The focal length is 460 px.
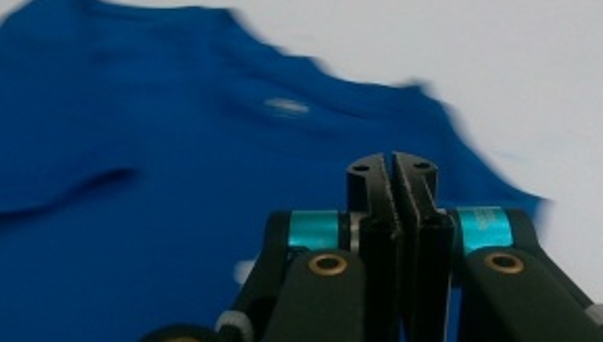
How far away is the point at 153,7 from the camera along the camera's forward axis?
28.4 cm

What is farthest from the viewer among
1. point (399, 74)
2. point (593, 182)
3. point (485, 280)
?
point (399, 74)

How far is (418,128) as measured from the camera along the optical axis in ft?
0.707

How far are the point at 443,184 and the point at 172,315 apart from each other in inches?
4.94

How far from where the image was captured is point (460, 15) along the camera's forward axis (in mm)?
278

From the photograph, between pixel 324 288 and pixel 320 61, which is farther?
pixel 320 61

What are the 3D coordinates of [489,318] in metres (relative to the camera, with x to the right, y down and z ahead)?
(0.027, 0.021, 0.062)

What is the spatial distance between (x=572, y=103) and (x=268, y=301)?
0.231 meters

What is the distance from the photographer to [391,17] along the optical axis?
278 millimetres

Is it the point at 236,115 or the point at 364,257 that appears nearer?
the point at 364,257

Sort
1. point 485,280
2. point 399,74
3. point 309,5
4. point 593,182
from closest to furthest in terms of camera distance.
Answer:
point 485,280 < point 593,182 < point 399,74 < point 309,5

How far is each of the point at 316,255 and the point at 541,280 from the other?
3.6 cm

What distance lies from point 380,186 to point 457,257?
0.076ft

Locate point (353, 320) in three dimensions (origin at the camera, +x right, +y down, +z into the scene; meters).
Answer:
(0.007, 0.020, 0.059)

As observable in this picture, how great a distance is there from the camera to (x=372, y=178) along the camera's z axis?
0.333 feet

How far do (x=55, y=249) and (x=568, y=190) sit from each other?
9.02 inches

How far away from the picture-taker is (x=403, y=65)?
254mm

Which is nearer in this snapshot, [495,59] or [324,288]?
[324,288]

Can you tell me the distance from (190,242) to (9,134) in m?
0.106

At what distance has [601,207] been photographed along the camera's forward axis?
20.1 centimetres

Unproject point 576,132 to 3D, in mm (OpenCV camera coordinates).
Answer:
(144, -20, 225)

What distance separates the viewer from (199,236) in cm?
19.4

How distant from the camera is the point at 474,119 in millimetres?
231
